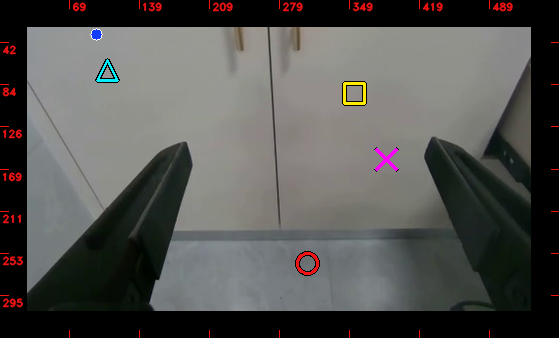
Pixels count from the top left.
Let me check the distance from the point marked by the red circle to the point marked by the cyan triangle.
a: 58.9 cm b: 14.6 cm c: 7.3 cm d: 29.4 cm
a
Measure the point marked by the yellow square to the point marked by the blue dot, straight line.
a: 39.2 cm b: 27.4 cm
a
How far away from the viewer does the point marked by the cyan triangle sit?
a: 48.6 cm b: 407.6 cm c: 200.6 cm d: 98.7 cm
a
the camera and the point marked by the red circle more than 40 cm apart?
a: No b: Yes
b
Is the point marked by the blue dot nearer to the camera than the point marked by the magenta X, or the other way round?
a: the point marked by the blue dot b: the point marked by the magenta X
a
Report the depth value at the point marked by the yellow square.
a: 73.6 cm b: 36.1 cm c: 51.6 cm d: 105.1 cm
c
